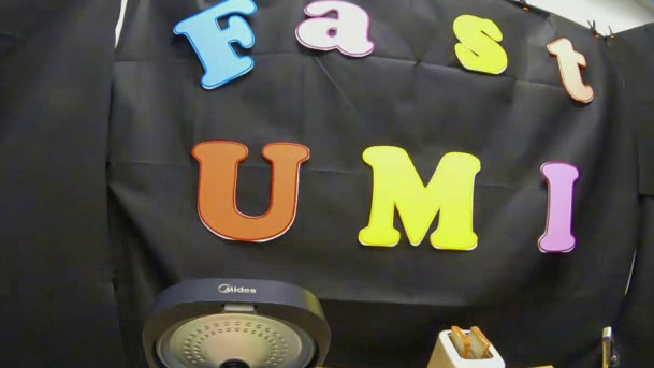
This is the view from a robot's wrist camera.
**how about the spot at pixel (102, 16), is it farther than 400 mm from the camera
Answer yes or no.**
yes

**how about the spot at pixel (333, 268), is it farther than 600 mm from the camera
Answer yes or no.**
yes

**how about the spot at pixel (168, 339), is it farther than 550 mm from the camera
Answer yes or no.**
no

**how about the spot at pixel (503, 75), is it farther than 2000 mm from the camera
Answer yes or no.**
no

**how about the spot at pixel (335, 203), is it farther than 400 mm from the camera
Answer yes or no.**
yes

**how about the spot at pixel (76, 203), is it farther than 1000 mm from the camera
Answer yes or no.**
no

